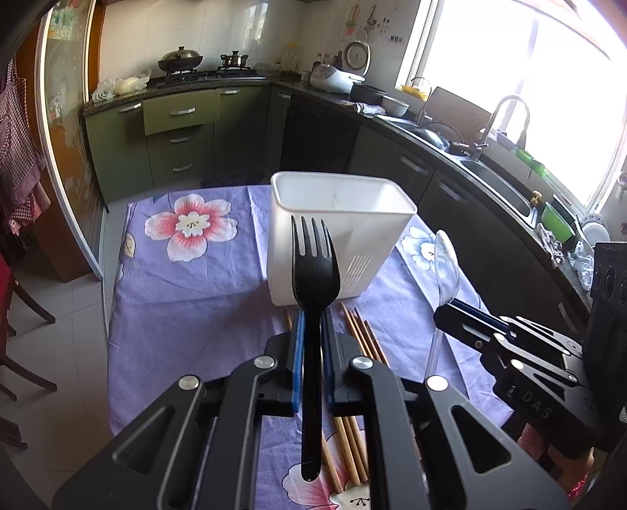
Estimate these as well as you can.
Of the surface at [146, 106] and the surface at [494, 262], the shallower in depth is the surface at [494, 262].
The actual distance between the surface at [146, 106] and the surface at [242, 410] is close to 1502 mm.
The surface at [368, 64] is at a depth of 1118 mm.
The distance between the lens and the surface at [242, 410] is 56 mm.
Looking through the camera, the surface at [278, 132] is about 1457 mm away.
The range from the camera to the surface at [207, 237] is 358 mm.
Relative to the camera, the surface at [334, 88] sits at a depth of 1158 mm.
